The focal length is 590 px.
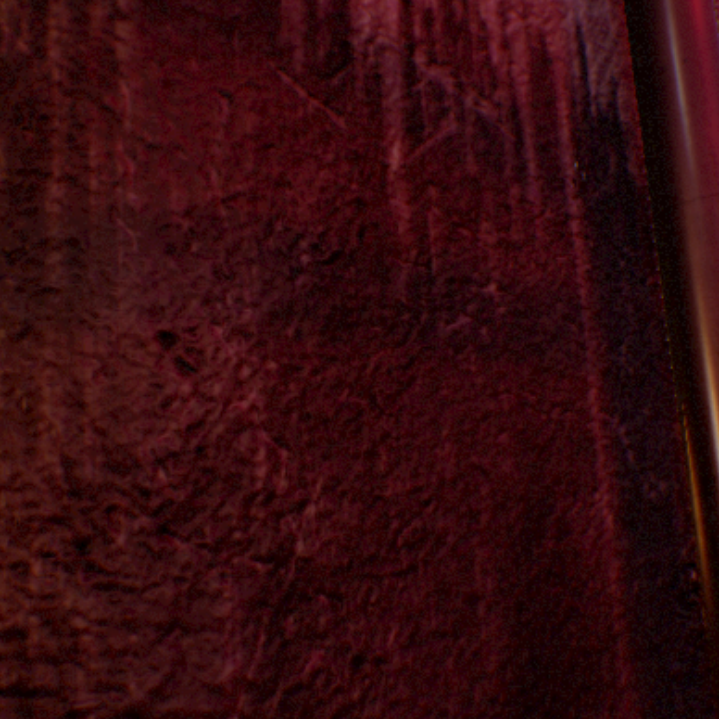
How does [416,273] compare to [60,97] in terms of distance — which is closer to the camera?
[60,97]

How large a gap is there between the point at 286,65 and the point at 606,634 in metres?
1.41

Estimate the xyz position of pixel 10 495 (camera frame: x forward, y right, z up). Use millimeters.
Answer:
(915, -552, -214)

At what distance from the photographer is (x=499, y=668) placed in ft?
4.06

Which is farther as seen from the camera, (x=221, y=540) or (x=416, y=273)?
(x=416, y=273)

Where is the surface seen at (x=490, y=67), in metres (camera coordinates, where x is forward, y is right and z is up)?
(1.43, 0.31, 0.71)

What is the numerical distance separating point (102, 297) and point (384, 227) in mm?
571

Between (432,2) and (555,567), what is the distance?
131 cm

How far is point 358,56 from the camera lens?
4.08 ft

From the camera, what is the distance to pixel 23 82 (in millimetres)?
983

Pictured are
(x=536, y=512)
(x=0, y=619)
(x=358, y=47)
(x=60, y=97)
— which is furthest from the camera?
(x=536, y=512)

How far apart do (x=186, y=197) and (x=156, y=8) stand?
0.37 metres

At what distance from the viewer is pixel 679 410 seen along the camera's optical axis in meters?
1.41

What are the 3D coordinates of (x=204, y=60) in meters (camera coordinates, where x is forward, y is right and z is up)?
(1.08, -0.29, 0.56)

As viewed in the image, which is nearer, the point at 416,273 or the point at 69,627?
the point at 69,627

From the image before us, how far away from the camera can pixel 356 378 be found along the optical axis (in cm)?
115

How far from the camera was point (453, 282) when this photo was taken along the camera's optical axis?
1297 mm

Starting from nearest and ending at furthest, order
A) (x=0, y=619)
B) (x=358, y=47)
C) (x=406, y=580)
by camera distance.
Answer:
(x=0, y=619)
(x=406, y=580)
(x=358, y=47)

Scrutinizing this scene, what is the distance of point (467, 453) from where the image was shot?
1.26 m

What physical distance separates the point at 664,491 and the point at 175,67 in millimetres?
1490

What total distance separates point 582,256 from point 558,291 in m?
0.14

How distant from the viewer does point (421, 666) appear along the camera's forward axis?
1.15 metres

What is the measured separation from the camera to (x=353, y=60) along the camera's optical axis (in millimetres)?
1233
